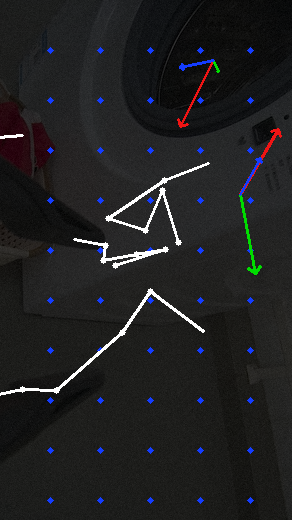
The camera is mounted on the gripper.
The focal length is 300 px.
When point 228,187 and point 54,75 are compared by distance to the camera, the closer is point 228,187.
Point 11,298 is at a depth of 51.3 centimetres.
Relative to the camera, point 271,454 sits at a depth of 100.8 centimetres.
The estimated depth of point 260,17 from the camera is 66.3 centimetres.
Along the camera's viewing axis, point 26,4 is 85.6 centimetres out.
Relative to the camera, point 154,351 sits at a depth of 78.5 centimetres.
